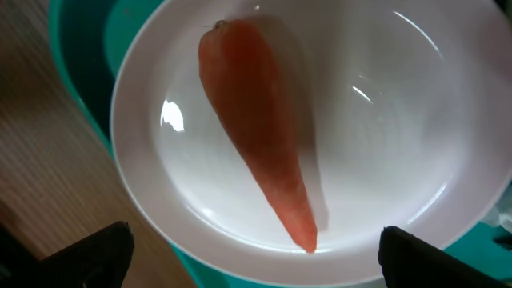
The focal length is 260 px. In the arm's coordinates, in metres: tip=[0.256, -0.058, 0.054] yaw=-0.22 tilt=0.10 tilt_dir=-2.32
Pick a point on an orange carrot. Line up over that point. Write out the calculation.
Orange carrot: pixel (256, 137)
Where the gripper would land: (258, 174)
Error right in the picture ≈ -0.002 m
Error up in the picture ≈ 0.022 m
Picture right, in the arm's axes = (cos(yaw), sin(yaw)) = (cos(-0.22), sin(-0.22)) = (0.976, -0.218)
Picture up, in the arm's axes = (-sin(yaw), cos(yaw)) = (0.218, 0.976)
Move = error right × picture right + error up × picture up = -0.002 × (0.976, -0.218) + 0.022 × (0.218, 0.976) = (0.003, 0.022) m
Target = tip + move = (0.256, -0.058) + (0.003, 0.022) = (0.259, -0.036) m
Length of the move = √(0.003² + 0.022²) = 0.022 m
Lined up before moving (within 0.02 m)? 0.022 ≥ 0.02, so no
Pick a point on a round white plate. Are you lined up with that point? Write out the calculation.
Round white plate: pixel (400, 127)
Where the gripper would land: (258, 174)
Error right in the picture ≈ 0.069 m
Error up in the picture ≈ 0.020 m
Picture right, in the arm's axes = (cos(yaw), sin(yaw)) = (cos(-0.22), sin(-0.22)) = (0.976, -0.218)
Picture up, in the arm's axes = (-sin(yaw), cos(yaw)) = (0.218, 0.976)
Move = error right × picture right + error up × picture up = 0.069 × (0.976, -0.218) + 0.020 × (0.218, 0.976) = (0.072, 0.004) m
Target = tip + move = (0.256, -0.058) + (0.072, 0.004) = (0.328, -0.054) m
Length of the move = √(0.072² + 0.004²) = 0.072 m
Lined up (within 0.02 m)? 0.072 ≥ 0.02, so no
